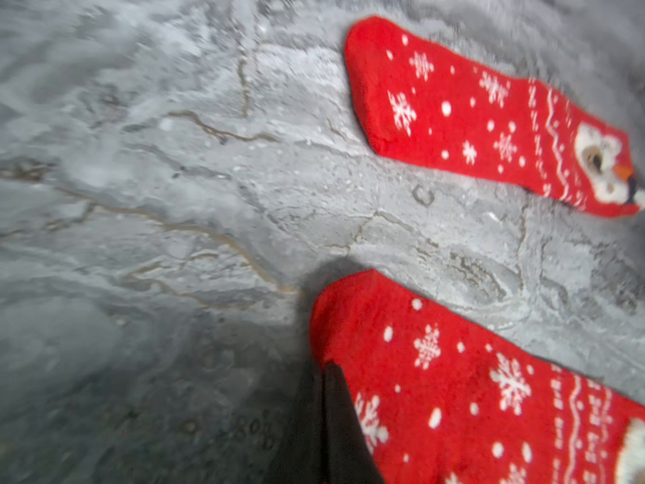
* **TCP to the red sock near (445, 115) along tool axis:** 10.8 cm
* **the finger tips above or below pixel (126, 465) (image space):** Above
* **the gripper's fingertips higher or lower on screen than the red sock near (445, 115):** Lower
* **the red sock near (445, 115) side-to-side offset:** Right by 7.0 cm
